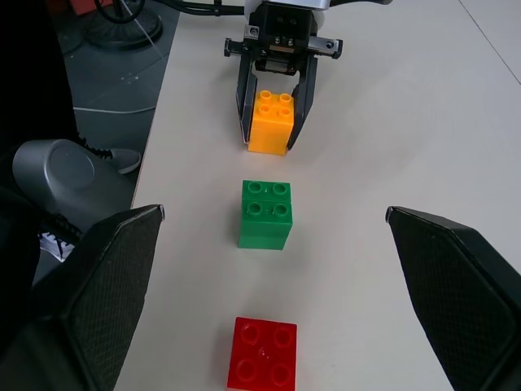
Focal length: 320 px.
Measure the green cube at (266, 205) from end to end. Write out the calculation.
Physical size ≈ 4.4 cm
Opposite edges: (264, 248), (268, 182)
Size in the image = sqrt((268 - 264)^2 + (248 - 182)^2) = 66 px
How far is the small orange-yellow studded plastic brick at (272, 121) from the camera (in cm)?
24.4
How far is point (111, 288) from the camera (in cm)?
6.5
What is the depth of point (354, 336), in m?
0.189
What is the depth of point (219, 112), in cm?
28.7
